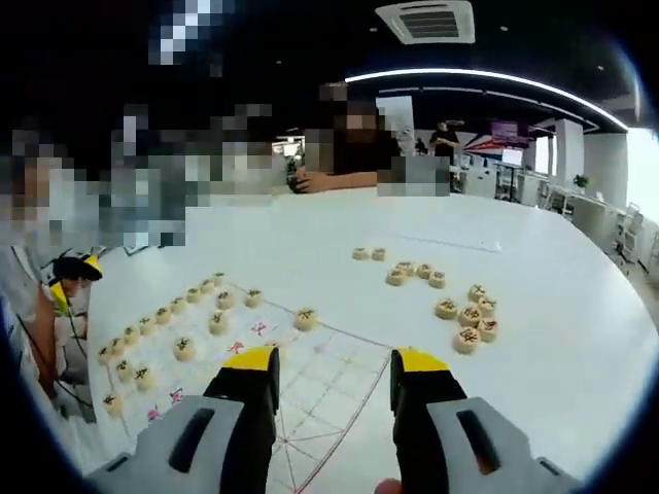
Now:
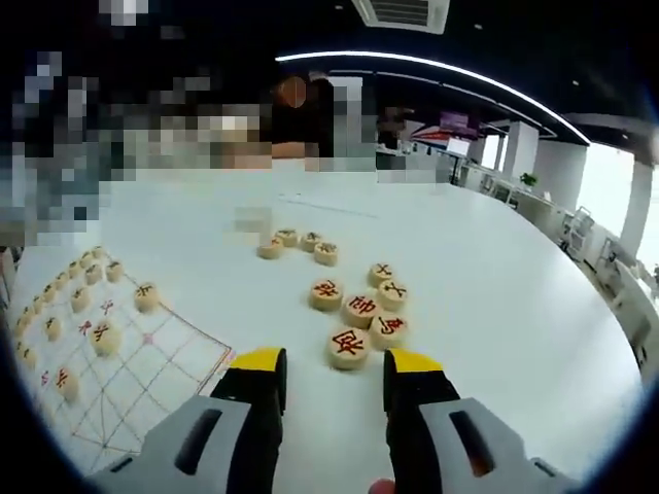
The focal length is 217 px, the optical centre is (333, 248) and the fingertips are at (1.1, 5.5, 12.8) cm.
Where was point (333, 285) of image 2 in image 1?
[451, 302]
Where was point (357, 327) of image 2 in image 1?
[470, 327]
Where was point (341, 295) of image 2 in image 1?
[457, 308]
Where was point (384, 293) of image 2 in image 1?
[482, 306]
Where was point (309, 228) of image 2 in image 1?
[417, 260]
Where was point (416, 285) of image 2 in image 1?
[503, 299]
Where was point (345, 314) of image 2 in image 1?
[461, 319]
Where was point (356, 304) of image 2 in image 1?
[468, 313]
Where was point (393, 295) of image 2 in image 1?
[488, 306]
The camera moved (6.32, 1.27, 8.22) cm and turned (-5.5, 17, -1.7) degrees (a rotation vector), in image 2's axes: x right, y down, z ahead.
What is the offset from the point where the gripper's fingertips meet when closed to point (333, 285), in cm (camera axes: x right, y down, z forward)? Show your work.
In image 1: (451, 302)
Lens distortion: too large to triangulate
Depth by eye: about 16.6 cm
Right of the camera = (x - centre x) * depth / focal length = (333 - 333) * 16.6 / 217 = 0.0 cm
Down from the camera = (y - centre y) * depth / focal length = (285 - 248) * 16.6 / 217 = 2.8 cm
From the fingertips = (right, down, depth) - fingertips = (0.0, 2.8, 16.6) - (1.1, 5.5, 12.8) = (-1.1, -2.7, 3.8) cm
If I closed now, would that point be between the fingertips? no
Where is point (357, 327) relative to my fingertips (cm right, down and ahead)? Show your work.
In image 1: (470, 327)
Lens distortion: too large to triangulate
Depth by eye: about 14.4 cm
Right of the camera: about 1.6 cm
Down from the camera: about 5.5 cm
From the fingertips = (right, down, depth) - fingertips = (1.6, 5.5, 14.4) - (1.1, 5.5, 12.8) = (0.5, 0.0, 1.6) cm
If I closed now, would that point be between the fingertips? no
